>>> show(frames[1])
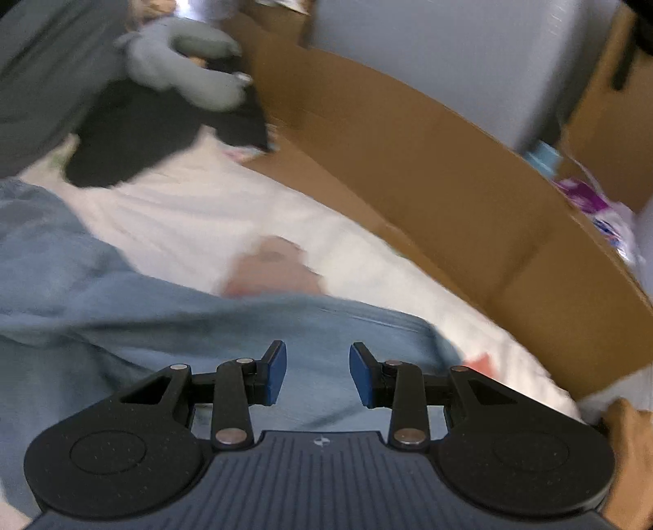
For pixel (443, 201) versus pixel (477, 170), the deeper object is pixel (443, 201).
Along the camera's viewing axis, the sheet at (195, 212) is 15.2 in out.
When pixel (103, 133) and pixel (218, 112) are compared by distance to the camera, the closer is pixel (103, 133).
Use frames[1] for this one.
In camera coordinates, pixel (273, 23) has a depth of 17.9 in.
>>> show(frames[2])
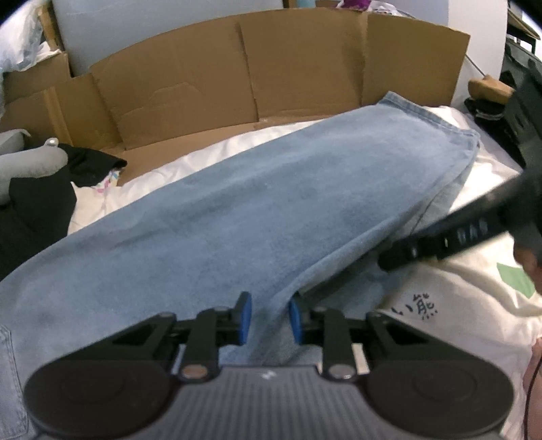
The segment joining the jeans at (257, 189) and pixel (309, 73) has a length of 10.9 in.
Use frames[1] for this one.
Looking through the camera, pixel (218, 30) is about 19.4 in away.
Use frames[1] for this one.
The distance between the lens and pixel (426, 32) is 13.2 in.
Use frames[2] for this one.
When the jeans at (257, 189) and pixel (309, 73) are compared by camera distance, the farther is pixel (309, 73).
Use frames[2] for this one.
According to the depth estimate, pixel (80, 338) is 6.4 in from the camera.
